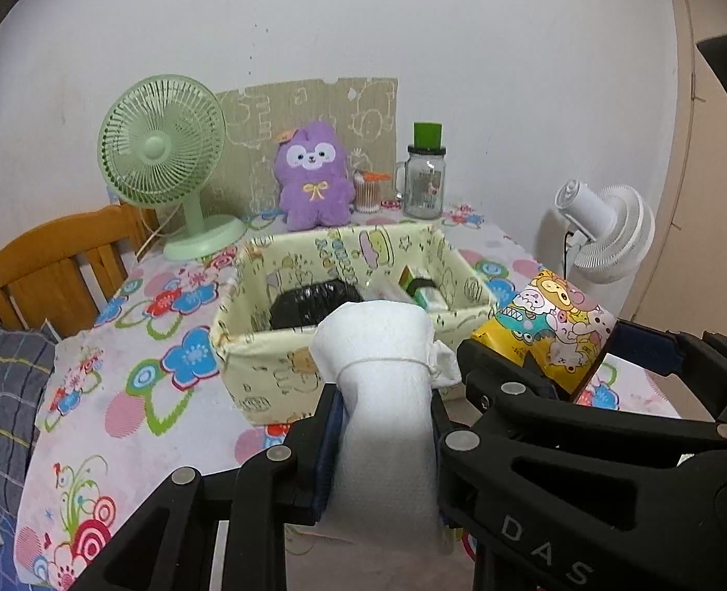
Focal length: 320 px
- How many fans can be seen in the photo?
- Two fans
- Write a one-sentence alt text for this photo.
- A black gripper holds a rolled white cloth in front of a cartoon-print bin on a flowery tablecloth, with a purple plush toy behind it.
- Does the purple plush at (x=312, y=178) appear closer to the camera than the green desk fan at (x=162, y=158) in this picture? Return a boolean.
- False
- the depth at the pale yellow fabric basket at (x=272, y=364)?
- 191 mm.
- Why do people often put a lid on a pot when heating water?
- A lid keeps the heat in, so the water boils faster and uses less energy.
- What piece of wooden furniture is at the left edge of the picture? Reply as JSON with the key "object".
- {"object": "chair"}
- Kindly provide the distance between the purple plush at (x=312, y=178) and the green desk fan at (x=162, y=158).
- 266 mm.
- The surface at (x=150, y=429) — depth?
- 228 mm.
